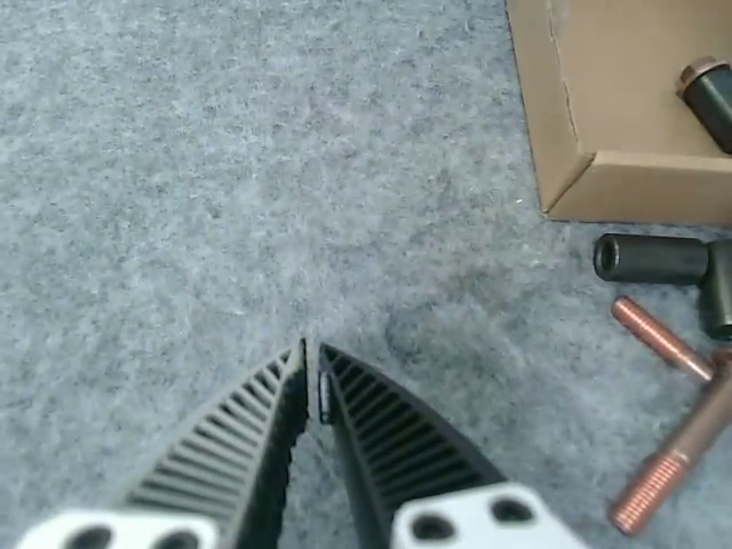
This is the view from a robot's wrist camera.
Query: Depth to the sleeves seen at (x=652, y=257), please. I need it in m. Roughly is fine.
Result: 0.19 m
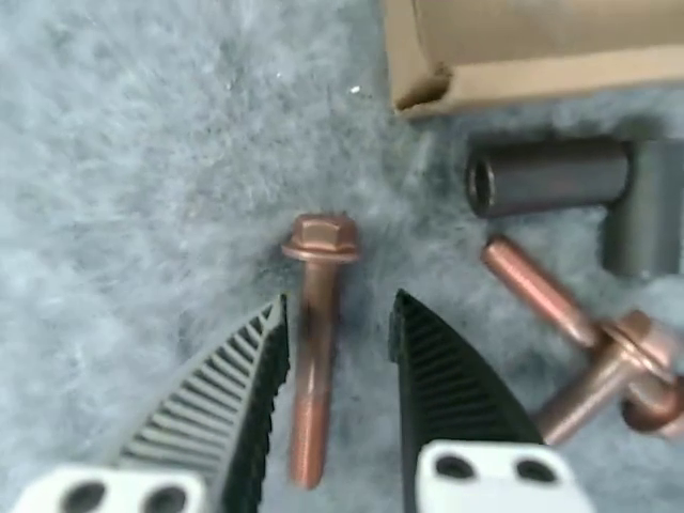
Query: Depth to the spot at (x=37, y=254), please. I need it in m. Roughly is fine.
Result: 0.13 m
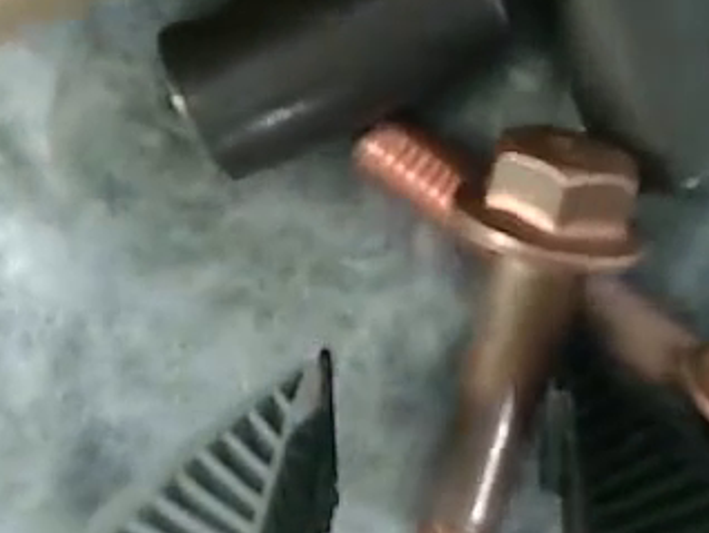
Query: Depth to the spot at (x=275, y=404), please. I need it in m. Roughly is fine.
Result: 0.12 m
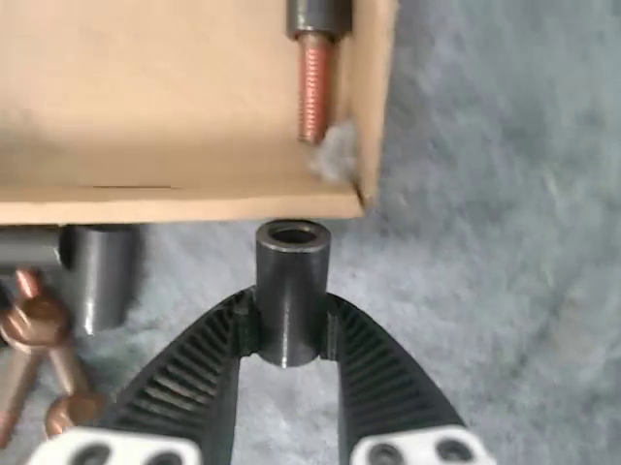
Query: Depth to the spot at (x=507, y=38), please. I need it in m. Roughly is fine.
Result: 0.14 m
